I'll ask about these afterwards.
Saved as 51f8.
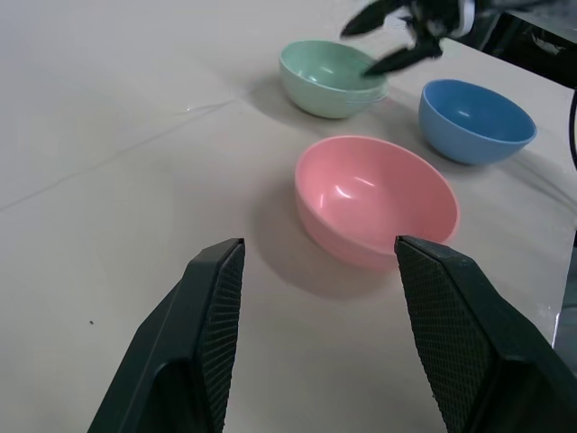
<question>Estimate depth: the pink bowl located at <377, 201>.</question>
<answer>About 13.0 inches from the camera.</answer>
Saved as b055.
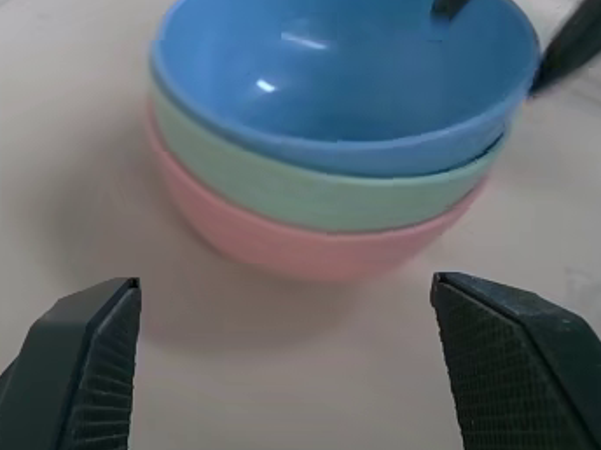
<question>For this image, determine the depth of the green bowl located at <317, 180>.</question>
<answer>Roughly 8.3 inches from the viewpoint.</answer>
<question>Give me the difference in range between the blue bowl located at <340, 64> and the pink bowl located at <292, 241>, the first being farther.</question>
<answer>The blue bowl located at <340, 64> sits 3.1 inches further back.</answer>
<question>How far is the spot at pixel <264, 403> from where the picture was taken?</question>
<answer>Its depth is about 9.4 inches.</answer>
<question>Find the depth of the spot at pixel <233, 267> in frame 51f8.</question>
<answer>3.4 inches, roughly.</answer>
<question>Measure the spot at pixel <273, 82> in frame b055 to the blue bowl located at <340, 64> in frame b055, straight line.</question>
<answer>approx 1.2 inches</answer>
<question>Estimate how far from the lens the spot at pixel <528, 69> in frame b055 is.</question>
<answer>Approximately 9.2 inches.</answer>
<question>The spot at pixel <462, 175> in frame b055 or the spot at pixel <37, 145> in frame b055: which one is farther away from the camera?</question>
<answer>The spot at pixel <37, 145> in frame b055 is further.</answer>
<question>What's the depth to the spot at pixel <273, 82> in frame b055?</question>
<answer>The spot at pixel <273, 82> in frame b055 sits about 11.9 inches away.</answer>
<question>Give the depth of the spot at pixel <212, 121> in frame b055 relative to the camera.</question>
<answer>8.3 inches from the camera.</answer>
